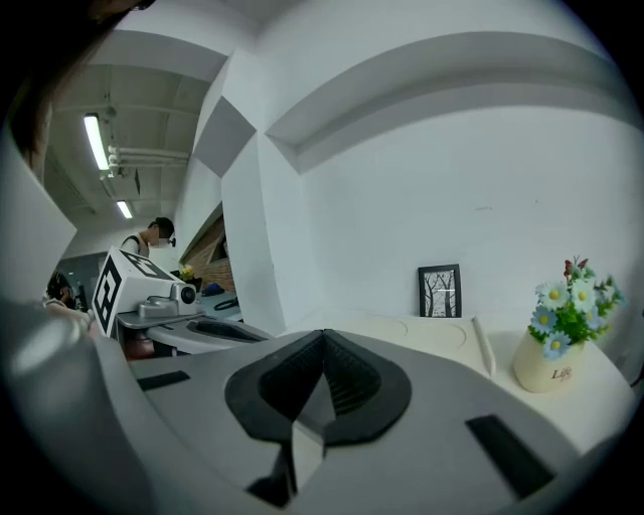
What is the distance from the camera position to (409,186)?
38.7cm

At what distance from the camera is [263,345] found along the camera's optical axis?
0.249 ft

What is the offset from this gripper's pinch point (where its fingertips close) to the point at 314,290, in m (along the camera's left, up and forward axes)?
(0.032, -0.086, 0.508)

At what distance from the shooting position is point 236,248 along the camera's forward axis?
2.098 ft

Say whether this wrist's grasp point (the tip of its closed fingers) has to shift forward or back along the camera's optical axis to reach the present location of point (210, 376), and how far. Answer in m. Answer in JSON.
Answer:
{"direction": "back", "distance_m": 0.067}

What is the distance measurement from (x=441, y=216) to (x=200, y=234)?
2204mm

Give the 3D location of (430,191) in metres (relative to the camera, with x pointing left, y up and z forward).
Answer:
(-0.297, 0.182, 0.355)

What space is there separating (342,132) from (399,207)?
0.36 m

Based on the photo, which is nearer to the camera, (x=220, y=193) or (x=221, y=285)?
(x=220, y=193)

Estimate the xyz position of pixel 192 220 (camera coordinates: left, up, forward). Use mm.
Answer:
(1666, 454, 1553)

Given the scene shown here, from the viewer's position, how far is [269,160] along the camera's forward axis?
0.50 metres

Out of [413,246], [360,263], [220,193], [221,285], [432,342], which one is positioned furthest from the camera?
[221,285]

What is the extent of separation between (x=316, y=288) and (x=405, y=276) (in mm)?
348

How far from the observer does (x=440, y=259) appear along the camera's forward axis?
365mm

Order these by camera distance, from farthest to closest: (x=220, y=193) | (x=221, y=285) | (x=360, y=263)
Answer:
1. (x=221, y=285)
2. (x=220, y=193)
3. (x=360, y=263)

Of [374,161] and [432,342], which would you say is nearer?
[432,342]

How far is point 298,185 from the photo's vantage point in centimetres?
60.7

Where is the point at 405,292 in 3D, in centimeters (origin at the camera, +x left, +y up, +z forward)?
(-25.3, -11.2, 43.4)

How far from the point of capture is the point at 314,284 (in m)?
0.62

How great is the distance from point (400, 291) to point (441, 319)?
7.94 inches

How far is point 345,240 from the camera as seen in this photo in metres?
0.53

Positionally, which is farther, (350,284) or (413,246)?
(350,284)

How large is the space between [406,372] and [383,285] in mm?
454

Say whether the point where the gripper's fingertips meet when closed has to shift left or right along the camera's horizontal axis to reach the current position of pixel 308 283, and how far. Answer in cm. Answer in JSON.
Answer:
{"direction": "left", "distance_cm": 5.4}

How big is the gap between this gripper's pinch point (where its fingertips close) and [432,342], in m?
0.22

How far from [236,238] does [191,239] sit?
177.5 centimetres

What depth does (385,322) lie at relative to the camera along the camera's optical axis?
0.29 meters
